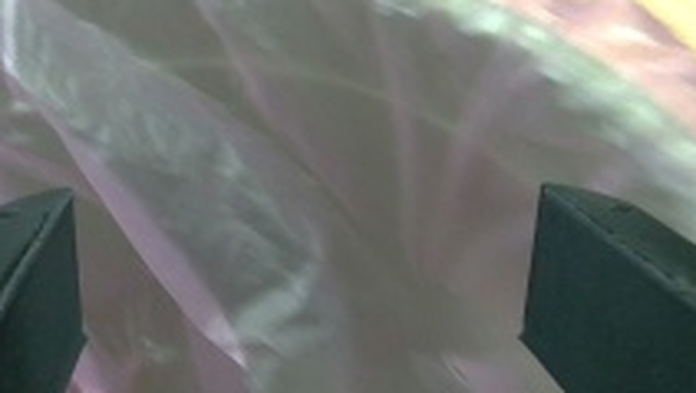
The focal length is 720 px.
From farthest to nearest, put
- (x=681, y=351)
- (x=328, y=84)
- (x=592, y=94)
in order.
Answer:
(x=328, y=84)
(x=592, y=94)
(x=681, y=351)

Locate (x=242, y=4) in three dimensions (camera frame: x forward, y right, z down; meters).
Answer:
(0.151, -0.023, -0.041)

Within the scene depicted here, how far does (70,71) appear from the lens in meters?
0.153

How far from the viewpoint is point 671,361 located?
8.0 centimetres

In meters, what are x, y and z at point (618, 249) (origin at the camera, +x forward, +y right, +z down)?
(0.088, 0.031, 0.006)

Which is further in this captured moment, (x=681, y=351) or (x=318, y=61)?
(x=318, y=61)

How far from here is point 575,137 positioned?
136 mm

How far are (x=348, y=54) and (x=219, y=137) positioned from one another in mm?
37

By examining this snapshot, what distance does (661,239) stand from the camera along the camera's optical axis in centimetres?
9.0

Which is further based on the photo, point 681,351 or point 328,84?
point 328,84

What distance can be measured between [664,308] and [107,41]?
0.122 metres

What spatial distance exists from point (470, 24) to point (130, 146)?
0.080m

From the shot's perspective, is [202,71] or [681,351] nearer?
[681,351]

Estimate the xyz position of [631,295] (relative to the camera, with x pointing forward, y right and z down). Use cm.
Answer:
(8.6, 3.1, 1.1)

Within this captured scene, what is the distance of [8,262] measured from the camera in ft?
0.244

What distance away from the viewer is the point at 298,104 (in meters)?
0.165

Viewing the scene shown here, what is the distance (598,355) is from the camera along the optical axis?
0.092m

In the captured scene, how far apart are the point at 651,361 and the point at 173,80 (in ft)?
0.380

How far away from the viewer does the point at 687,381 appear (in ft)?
0.255

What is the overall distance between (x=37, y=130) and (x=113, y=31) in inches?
1.14

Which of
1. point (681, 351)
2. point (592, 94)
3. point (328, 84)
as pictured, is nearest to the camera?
point (681, 351)

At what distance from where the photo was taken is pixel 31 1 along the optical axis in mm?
145

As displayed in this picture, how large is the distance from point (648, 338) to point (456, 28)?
0.078 meters
